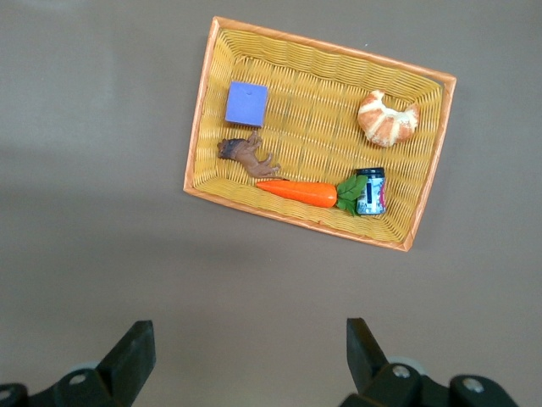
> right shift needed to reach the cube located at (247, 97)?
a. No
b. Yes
a
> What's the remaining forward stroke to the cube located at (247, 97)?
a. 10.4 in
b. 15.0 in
b
